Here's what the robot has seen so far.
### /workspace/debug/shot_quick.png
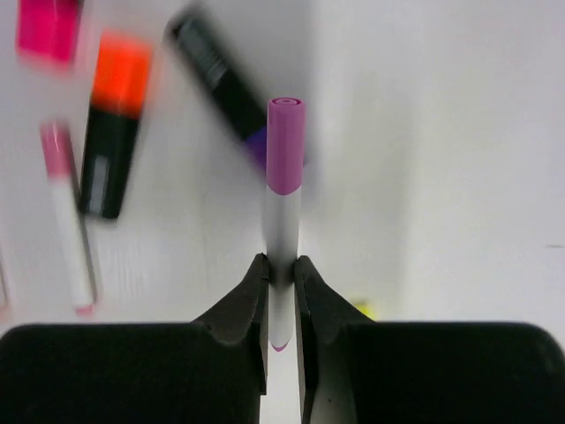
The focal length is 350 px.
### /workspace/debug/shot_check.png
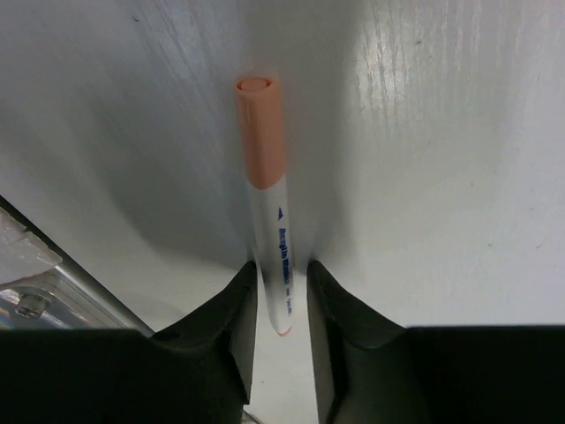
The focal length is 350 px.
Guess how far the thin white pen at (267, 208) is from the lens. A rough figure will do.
5 inches

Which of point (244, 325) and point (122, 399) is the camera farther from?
point (244, 325)

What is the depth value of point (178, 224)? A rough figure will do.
5 inches

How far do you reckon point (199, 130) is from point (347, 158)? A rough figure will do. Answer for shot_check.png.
2 inches

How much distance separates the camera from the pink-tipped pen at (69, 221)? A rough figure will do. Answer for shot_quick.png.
8 inches

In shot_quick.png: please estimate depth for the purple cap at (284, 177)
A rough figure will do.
5 inches

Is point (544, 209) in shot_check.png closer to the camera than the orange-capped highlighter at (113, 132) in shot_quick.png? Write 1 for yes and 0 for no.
1

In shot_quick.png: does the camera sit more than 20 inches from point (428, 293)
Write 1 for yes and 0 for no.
0

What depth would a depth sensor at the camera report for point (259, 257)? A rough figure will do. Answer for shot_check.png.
5 inches

